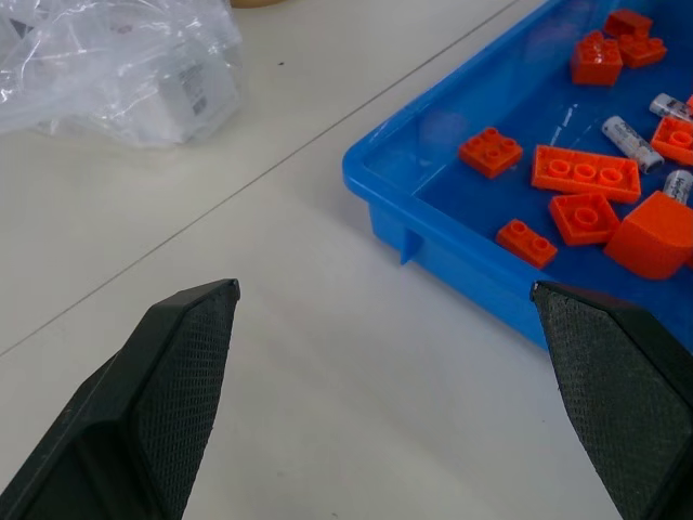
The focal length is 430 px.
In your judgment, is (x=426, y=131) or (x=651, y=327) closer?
(x=651, y=327)

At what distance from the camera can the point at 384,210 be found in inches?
8.12

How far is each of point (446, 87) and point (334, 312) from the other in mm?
140

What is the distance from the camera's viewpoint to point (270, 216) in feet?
0.91

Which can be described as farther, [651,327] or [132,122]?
[132,122]

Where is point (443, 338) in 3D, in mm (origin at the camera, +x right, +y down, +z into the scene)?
(50, 39, 218)

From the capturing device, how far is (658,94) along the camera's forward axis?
30.9cm

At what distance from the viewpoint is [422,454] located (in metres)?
0.19

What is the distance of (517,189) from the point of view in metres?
0.26

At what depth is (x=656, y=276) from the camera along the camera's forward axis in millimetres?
218

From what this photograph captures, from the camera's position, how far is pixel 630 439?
6.7 centimetres

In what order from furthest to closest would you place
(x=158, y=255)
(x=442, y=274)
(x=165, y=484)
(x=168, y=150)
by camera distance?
(x=168, y=150) > (x=158, y=255) > (x=442, y=274) > (x=165, y=484)

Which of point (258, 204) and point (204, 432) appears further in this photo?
point (258, 204)

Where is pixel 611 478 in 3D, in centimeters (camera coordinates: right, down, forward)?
(4.5, 3.7, 7.2)

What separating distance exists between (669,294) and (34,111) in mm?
365

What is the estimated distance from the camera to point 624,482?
0.07 metres

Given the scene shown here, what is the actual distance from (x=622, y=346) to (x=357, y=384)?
0.15 metres

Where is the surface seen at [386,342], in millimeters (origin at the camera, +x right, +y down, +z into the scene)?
(21, 41, 219)

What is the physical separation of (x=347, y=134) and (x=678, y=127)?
22.1 centimetres

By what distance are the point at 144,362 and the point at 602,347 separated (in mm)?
77

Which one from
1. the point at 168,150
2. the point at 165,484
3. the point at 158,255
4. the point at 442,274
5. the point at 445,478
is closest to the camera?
the point at 165,484

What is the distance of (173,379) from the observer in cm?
6.8

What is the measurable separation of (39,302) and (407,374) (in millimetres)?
218
